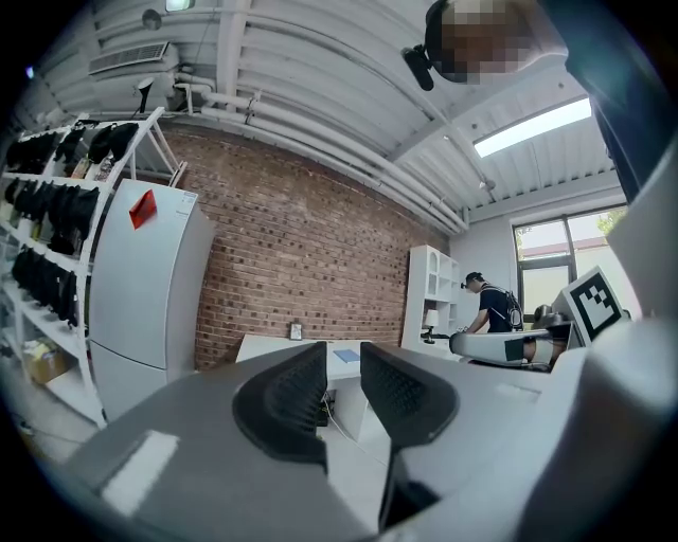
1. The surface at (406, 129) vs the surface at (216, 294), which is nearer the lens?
surface at (216, 294)
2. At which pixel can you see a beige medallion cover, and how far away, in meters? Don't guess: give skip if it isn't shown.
skip
